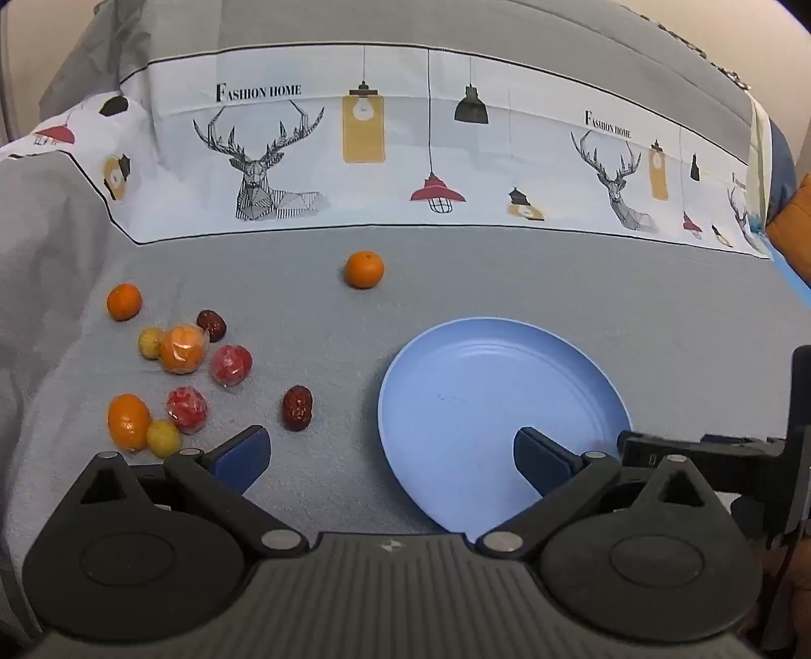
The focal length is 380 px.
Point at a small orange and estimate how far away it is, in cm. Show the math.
Position in the image: (364, 268)
Endpoints: (344, 269), (384, 269)
Size in pixels = 384 - 344 = 40 px
Physical size: about 4.0 cm
Depth = focal length * physical size / size in pixels = 380 * 4.0 / 40 = 38.0 cm
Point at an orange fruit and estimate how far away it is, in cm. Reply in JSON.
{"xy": [127, 415], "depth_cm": 21.0}
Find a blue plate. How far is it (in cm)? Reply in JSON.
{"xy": [460, 390], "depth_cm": 29.1}
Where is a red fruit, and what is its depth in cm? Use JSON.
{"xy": [187, 408], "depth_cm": 22.7}
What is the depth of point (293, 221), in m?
0.445
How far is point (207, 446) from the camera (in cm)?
23.7
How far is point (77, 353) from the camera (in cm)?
26.8
